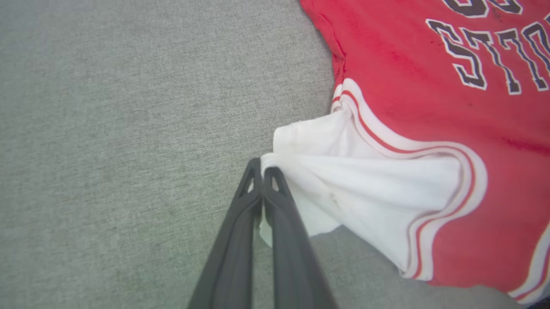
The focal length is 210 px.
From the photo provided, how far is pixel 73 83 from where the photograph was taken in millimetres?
142

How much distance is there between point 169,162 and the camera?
12.4 centimetres

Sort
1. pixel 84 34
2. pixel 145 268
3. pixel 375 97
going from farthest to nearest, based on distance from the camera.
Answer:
pixel 84 34 > pixel 375 97 > pixel 145 268

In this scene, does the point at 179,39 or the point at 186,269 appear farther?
the point at 179,39

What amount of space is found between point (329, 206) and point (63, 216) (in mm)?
151

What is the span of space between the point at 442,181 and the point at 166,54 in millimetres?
199

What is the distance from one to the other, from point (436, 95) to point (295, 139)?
10.5 centimetres

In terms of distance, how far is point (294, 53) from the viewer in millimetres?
154

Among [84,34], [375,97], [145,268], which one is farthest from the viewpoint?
[84,34]

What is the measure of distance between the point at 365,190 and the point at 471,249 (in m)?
0.070

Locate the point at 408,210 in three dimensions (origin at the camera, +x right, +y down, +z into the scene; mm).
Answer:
(77, 36, 118)

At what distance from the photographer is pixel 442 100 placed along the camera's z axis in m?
0.140

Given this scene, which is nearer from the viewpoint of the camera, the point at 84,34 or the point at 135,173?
the point at 135,173

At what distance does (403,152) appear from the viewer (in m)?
0.128

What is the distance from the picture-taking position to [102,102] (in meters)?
0.136

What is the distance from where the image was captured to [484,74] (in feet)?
0.501

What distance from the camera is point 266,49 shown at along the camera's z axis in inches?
6.07

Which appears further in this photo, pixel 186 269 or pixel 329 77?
pixel 329 77

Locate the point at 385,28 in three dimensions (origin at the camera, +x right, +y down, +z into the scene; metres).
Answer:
(0.087, -0.095, 0.162)

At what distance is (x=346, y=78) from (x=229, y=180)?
10.3 cm

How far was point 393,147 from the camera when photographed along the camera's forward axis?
0.129 metres

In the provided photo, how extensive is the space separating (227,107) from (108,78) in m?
0.090

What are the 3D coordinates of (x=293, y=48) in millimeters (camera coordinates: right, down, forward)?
(14, -75, 155)
